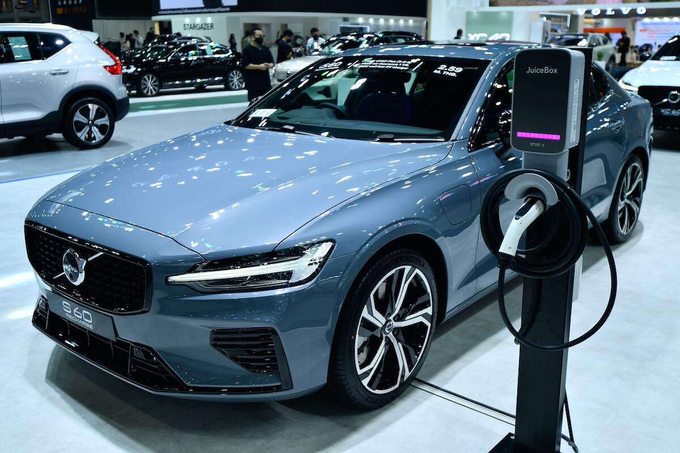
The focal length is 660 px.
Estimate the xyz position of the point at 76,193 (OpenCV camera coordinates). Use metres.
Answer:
(-1.08, -0.13, 2.71)

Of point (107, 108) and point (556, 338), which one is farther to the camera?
point (107, 108)

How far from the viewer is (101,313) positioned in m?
2.33

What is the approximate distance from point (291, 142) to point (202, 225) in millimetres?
943

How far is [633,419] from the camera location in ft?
8.38

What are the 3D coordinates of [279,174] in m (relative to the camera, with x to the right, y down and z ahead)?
(-0.24, -0.21, 2.62)

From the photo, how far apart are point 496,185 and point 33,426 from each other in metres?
1.96

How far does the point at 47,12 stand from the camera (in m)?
35.5

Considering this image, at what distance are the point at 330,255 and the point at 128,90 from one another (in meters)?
14.1

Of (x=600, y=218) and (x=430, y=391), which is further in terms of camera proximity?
(x=600, y=218)

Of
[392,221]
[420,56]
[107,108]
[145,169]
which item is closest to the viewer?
[392,221]

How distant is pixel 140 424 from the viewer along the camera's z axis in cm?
251

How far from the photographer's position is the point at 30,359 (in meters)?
3.03

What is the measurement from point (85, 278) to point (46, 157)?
6075 mm

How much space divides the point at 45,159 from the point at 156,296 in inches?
245

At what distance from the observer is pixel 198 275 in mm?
2131

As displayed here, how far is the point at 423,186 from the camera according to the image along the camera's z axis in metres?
2.61

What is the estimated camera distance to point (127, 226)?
232 centimetres

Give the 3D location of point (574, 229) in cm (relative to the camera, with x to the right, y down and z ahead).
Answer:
(62, 1, 175)

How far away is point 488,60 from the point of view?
328cm

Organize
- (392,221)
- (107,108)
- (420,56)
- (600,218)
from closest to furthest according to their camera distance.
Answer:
1. (392,221)
2. (420,56)
3. (600,218)
4. (107,108)

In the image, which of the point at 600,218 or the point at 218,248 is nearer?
the point at 218,248

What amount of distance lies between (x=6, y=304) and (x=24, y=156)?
4.84m
